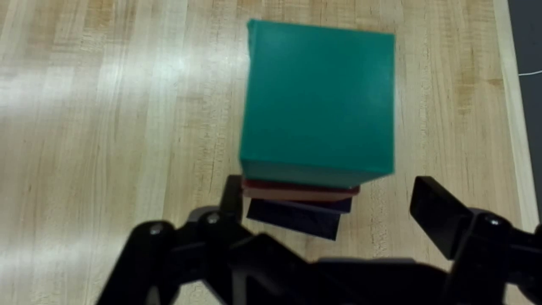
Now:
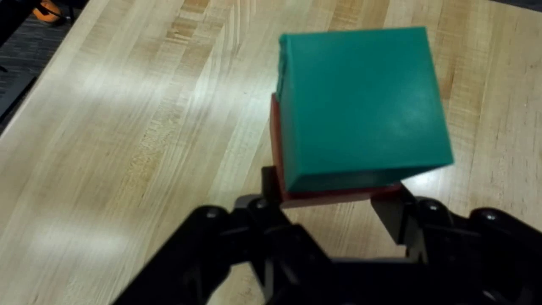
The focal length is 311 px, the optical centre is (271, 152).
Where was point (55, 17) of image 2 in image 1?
out of view
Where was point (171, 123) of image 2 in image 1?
[101, 28]
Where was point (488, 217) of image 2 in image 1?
on the gripper
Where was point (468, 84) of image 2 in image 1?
out of view
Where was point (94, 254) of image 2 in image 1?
[67, 145]
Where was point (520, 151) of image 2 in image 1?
out of view
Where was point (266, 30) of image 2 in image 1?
out of view
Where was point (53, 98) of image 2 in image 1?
out of view
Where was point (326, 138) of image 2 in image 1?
moved
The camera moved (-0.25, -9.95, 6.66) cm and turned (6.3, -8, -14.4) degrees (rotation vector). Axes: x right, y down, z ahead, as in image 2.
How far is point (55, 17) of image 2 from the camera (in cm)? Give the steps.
Same point in image 1: out of view, so can't triangulate
Depth: about 139.0 cm
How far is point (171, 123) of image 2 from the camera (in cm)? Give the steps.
Same point in image 1: (101, 28)
Lens distortion: small
With the camera's turn undone = (101, 28) rotated by (-6.3, 8, 14.4) degrees = (187, 42)
Shift in y = 42 - 123 = -81 px
Pixels from centre = 42 - 152 = -110 px
Depth = (focal length * move down - pixels from centre * move ahead) / shift = (311 * (-9.95) - (-110) * 6.66) / (-81) = (-3094.45 - (-732.6)) / (-81) = -2361.85 / (-81) = 29.2 cm
